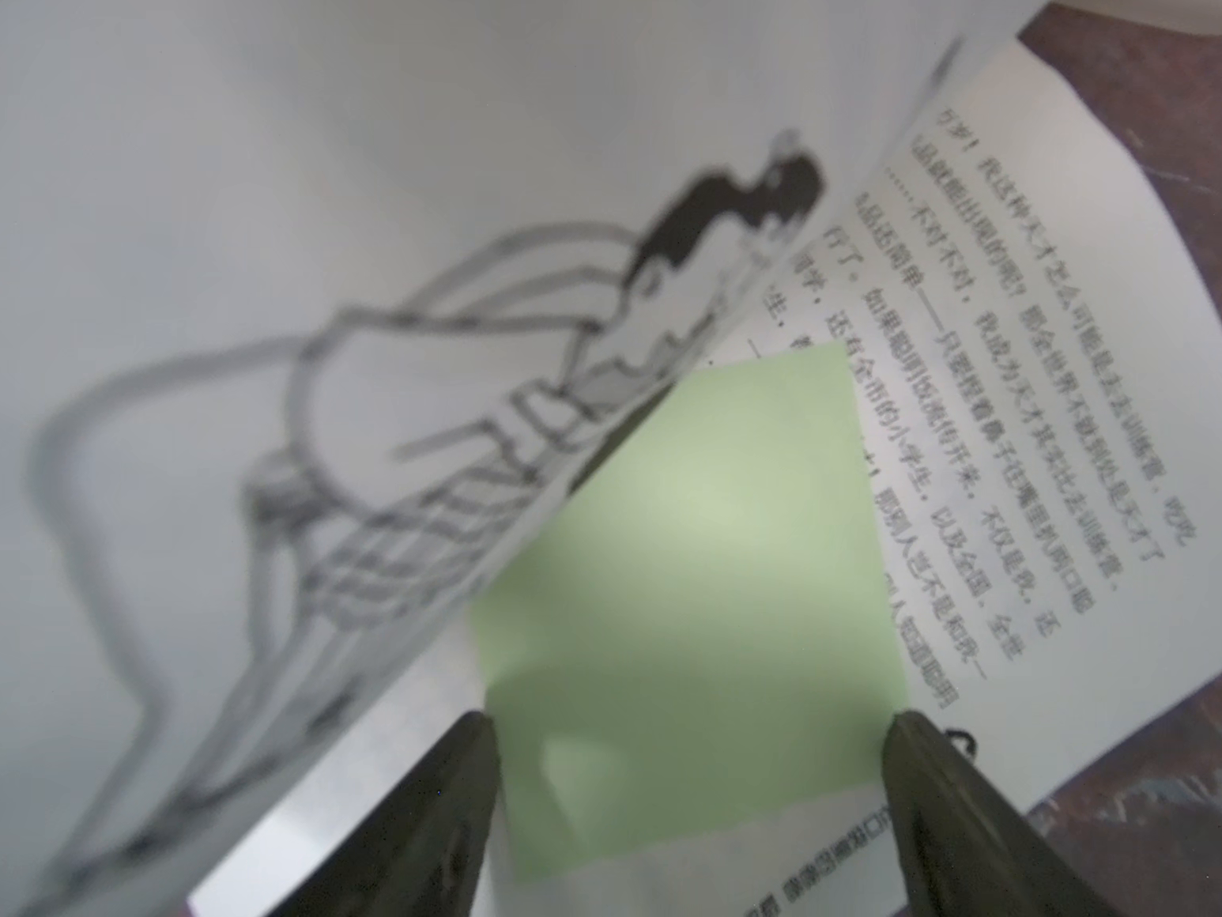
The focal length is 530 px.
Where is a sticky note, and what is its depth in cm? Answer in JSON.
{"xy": [700, 593], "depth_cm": 10.0}
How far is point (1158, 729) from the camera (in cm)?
10.8
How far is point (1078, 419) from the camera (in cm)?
10.4
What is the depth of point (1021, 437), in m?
0.103
